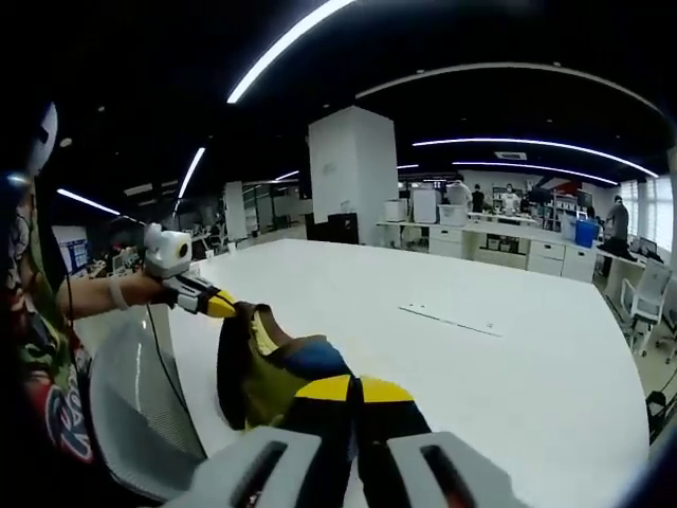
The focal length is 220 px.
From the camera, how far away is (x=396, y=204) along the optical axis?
8.613 ft

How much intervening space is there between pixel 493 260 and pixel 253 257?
3840 mm

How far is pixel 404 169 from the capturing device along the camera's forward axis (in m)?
5.932

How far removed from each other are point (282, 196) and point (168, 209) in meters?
3.332

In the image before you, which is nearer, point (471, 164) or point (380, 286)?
point (380, 286)

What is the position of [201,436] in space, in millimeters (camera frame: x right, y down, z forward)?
(-234, 261, 220)

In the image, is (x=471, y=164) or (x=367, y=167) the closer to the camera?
(x=367, y=167)

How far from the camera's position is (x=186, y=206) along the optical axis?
15.313ft

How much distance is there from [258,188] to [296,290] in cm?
577.8

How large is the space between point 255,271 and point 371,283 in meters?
0.623

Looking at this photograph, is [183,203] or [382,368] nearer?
[382,368]

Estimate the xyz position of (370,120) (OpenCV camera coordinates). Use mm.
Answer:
(318, -2298, 2814)

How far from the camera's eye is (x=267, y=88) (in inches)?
77.81

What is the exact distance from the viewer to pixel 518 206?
434.3 centimetres

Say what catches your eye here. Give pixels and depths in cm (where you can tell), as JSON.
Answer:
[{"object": "thin pale strip", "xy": [450, 316], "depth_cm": 53.6}, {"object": "garment", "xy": [270, 369]}, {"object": "outstretched forearm", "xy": [116, 290]}]

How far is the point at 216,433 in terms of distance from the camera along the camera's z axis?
0.232 meters

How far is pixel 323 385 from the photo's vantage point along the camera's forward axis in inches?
3.49

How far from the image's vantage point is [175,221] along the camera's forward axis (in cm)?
447.6
